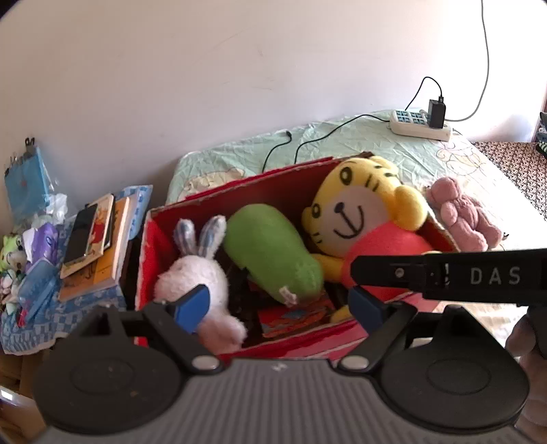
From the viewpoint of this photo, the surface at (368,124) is 60.8 centimetres away.
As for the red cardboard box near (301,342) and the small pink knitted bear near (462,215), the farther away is the small pink knitted bear.
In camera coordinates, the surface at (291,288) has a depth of 22.8 centimetres.
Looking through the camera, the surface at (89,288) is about 37.5 centimetres away.
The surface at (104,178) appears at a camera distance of 62.4 centimetres.
